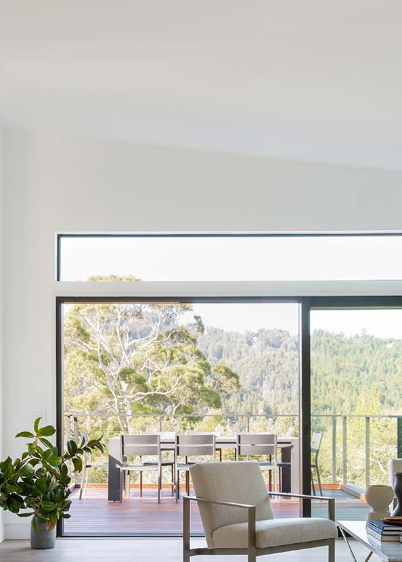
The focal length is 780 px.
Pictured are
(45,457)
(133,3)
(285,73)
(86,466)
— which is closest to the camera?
(133,3)

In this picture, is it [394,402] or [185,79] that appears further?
[394,402]

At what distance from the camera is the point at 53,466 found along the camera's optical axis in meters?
6.00

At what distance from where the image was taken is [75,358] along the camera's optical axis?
1206 cm

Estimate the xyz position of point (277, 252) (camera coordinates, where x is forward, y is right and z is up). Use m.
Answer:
(7.10, 0.69, 0.26)

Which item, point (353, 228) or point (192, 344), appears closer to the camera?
point (353, 228)

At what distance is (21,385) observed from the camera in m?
6.81

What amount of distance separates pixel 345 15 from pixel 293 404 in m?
8.06

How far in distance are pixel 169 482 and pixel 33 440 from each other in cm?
413

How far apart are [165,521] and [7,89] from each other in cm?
444

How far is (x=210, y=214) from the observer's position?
7.01 meters

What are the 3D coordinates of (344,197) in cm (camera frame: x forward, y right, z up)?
(703, 128, 75)

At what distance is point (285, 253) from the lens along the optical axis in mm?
7102

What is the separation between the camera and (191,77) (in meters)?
5.31

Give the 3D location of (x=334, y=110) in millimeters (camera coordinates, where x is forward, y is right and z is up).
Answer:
(5603, 951, 1214)

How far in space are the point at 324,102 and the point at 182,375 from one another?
7.31m

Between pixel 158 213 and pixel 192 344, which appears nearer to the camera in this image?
pixel 158 213

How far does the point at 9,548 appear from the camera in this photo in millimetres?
6285

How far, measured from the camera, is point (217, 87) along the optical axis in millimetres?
5449

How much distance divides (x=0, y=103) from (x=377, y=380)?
3.96m

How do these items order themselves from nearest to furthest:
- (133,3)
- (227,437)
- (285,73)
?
(133,3), (285,73), (227,437)

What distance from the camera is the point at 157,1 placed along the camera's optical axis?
417cm

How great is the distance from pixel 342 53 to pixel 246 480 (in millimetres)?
3018
